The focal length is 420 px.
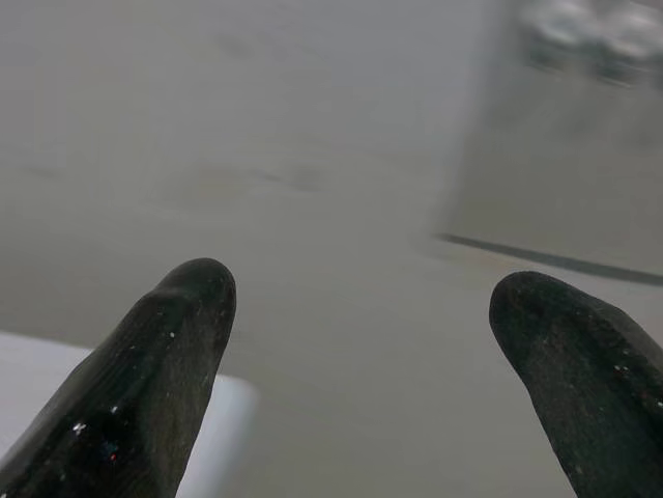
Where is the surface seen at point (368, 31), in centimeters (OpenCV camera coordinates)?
(3.0, -19.0, 36.7)

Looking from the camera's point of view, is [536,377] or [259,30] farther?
[259,30]

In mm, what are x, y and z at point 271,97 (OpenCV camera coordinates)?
(-57, -139, 386)

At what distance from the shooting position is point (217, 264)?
0.325ft

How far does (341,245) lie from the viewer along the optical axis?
421mm

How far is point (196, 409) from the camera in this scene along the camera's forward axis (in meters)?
0.081

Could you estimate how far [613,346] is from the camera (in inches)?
2.62

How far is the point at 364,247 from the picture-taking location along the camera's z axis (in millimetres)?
421

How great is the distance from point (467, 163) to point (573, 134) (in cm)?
9.6

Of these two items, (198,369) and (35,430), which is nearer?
(35,430)

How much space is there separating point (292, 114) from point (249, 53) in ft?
0.213

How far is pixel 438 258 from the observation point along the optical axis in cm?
42.0

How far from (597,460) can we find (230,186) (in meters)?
0.383

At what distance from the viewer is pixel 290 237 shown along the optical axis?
421mm

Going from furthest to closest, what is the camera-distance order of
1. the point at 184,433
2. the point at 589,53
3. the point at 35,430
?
the point at 589,53
the point at 184,433
the point at 35,430

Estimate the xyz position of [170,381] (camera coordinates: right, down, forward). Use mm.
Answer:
(-26, 21, 66)

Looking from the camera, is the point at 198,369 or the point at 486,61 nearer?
the point at 198,369

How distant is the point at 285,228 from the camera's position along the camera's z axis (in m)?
0.419

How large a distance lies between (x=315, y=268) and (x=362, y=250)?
5.1 centimetres

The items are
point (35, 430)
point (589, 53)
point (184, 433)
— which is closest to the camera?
point (35, 430)

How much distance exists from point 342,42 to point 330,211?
152 mm

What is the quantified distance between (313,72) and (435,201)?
16.4 centimetres

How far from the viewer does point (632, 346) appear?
6.6 centimetres
